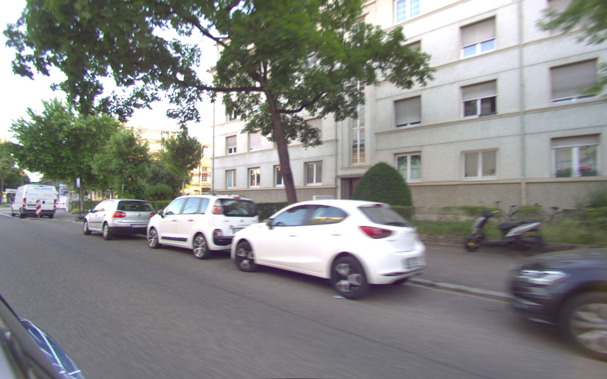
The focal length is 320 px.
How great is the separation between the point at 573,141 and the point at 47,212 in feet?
103

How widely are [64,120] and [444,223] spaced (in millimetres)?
33111

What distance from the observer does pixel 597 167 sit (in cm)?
1302

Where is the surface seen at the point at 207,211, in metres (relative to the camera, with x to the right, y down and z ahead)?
(-2.25, 0.56, 7.80)

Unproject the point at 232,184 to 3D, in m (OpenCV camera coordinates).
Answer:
(-5.98, -0.31, 28.47)

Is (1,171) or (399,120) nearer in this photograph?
(399,120)

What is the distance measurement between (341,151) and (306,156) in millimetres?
2852

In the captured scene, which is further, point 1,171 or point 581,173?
point 1,171

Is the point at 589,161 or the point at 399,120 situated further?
the point at 399,120

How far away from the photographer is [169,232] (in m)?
8.70

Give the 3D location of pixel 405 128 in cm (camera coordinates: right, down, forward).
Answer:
(598, -330, 1772)

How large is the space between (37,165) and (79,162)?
3157 millimetres

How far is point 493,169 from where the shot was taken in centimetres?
1540

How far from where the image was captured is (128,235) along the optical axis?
11.2 m

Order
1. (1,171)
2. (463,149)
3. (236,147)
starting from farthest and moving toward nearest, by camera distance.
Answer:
1. (1,171)
2. (236,147)
3. (463,149)

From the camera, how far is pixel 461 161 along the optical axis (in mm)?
15833

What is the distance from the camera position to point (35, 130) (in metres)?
28.9

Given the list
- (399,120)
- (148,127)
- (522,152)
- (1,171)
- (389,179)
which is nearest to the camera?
(389,179)

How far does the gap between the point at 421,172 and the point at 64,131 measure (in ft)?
96.9

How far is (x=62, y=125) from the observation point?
28432 mm

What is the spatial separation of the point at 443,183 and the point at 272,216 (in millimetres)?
12965

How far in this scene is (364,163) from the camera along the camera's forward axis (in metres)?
20.0

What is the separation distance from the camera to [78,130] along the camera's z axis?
93.2 feet
